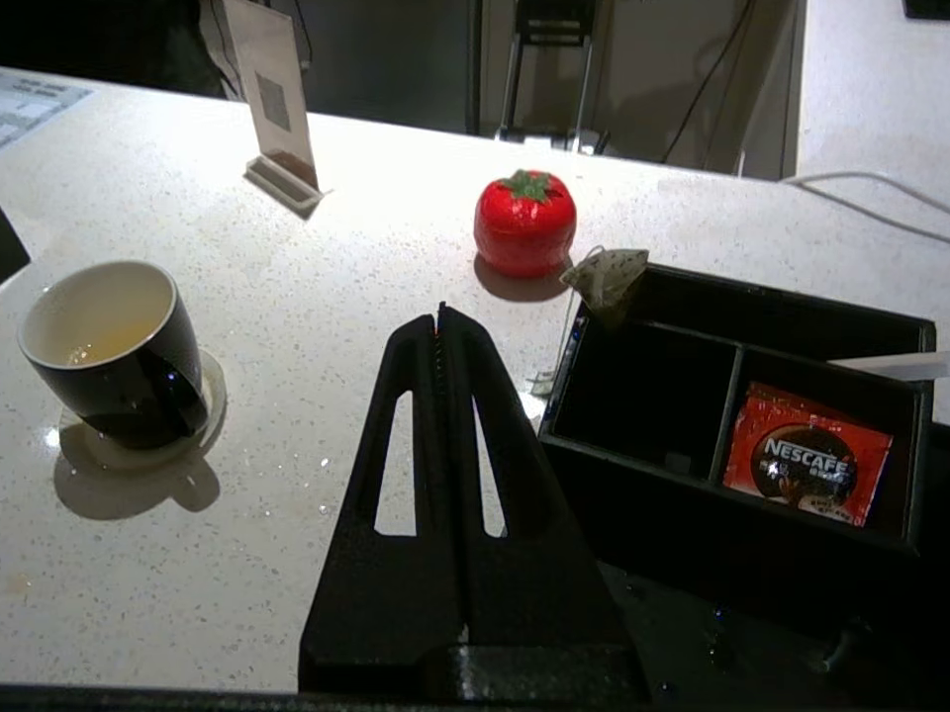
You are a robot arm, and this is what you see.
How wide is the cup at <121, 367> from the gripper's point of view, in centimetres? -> 8.3
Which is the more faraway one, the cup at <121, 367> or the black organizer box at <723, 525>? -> cup
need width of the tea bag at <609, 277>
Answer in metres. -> 0.039
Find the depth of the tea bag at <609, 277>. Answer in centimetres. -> 31.9
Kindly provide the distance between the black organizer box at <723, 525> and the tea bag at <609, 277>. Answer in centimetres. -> 12.8
